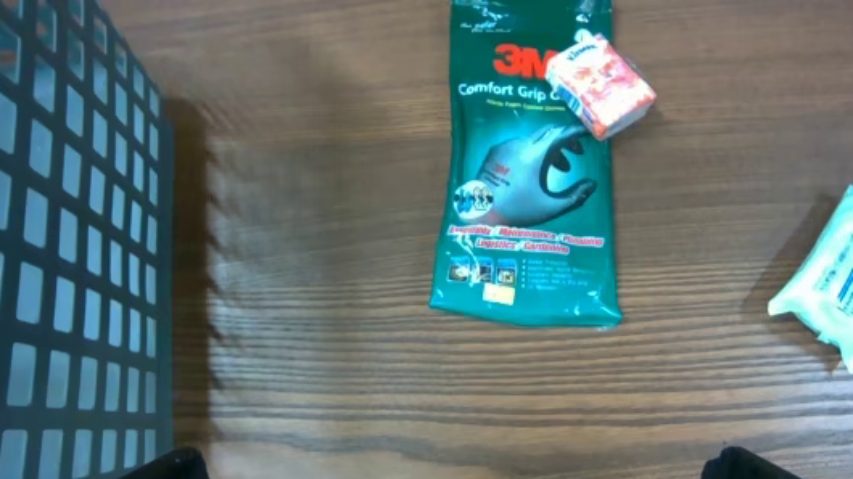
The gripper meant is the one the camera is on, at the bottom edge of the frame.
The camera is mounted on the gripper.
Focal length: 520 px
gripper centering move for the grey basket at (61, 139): Left: 21 centimeters, then up: 3 centimeters
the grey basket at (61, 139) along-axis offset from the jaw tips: 20 centimeters
